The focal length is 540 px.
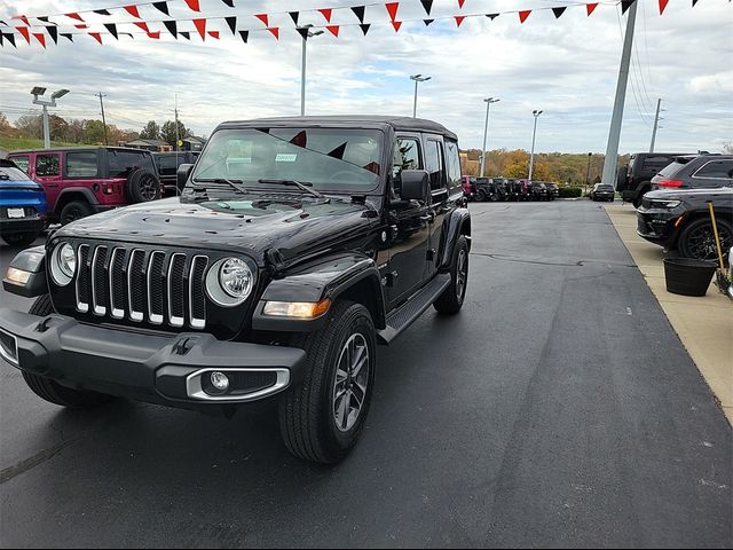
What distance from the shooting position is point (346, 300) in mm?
3018

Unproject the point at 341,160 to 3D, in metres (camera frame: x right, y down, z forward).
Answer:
(-0.18, -0.83, 3.93)

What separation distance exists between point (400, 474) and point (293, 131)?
8.53 ft

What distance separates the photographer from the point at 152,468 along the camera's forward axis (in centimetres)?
284

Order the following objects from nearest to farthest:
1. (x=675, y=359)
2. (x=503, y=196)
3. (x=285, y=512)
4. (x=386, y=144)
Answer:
(x=285, y=512)
(x=386, y=144)
(x=675, y=359)
(x=503, y=196)

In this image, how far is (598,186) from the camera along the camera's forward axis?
37.9m

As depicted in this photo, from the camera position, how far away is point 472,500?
103 inches

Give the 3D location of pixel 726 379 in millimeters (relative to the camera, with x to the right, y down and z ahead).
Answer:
(2845, 828, 4250)

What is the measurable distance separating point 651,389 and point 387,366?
2.00 m

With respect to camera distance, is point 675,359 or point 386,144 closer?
point 386,144

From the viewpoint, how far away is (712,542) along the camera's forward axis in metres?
2.36

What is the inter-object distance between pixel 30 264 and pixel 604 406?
3740 millimetres

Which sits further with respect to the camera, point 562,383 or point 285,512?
point 562,383

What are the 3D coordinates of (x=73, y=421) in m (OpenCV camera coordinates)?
(-1.81, 0.90, 3.32)

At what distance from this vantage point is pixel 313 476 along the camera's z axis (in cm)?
281

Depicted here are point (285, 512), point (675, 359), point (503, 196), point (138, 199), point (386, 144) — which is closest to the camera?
point (285, 512)

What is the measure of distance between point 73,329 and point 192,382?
2.42ft

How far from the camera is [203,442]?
122 inches

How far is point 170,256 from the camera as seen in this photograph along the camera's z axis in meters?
2.62

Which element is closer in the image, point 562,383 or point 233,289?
point 233,289

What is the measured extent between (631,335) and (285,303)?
423 centimetres

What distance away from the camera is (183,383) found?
7.59 feet

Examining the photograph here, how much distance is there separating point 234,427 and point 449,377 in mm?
1719
